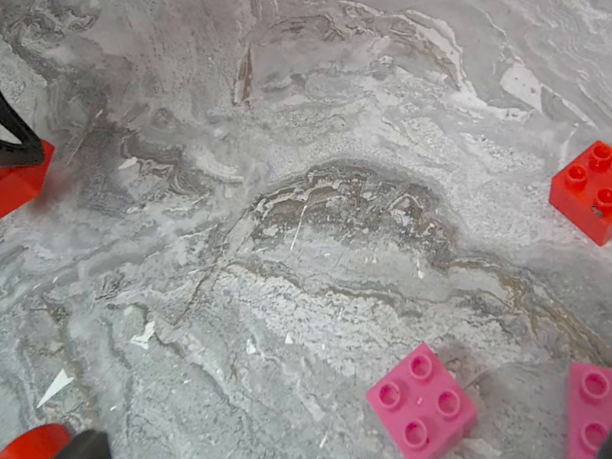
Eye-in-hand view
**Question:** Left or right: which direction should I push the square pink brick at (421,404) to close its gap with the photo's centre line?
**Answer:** left

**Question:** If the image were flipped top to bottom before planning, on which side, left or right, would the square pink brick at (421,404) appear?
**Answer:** right

